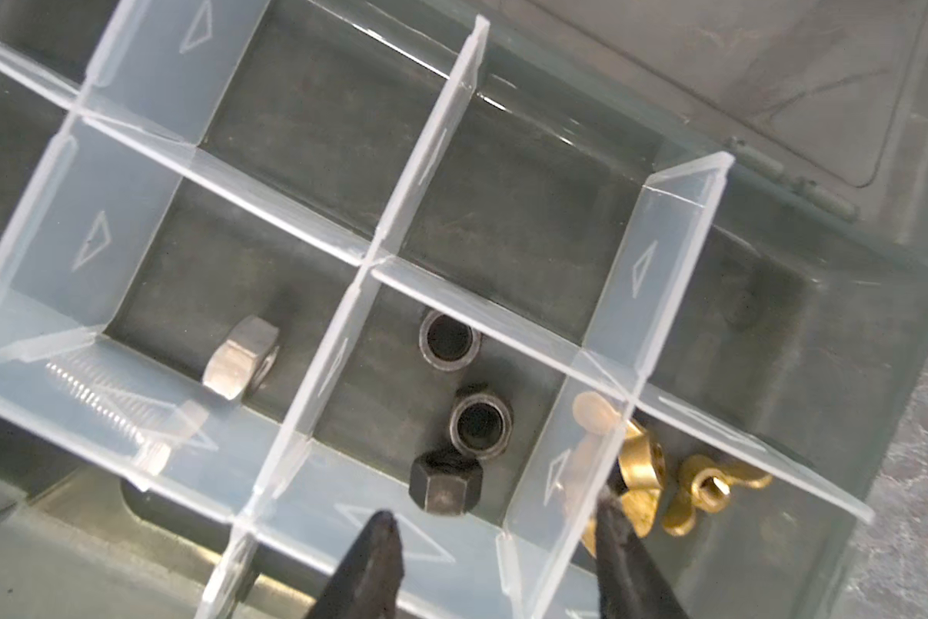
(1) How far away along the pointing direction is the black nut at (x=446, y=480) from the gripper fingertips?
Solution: About 5.2 centimeters, forward only.
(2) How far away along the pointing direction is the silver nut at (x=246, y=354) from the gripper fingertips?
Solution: About 6.1 centimeters, forward only.
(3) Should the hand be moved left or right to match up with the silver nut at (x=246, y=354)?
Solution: Easy: left.
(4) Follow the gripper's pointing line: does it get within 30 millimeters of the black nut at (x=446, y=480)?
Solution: No.
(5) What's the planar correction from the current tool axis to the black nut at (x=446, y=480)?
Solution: The gripper should go 1.6 centimeters to the left and 4.2 centimeters down.
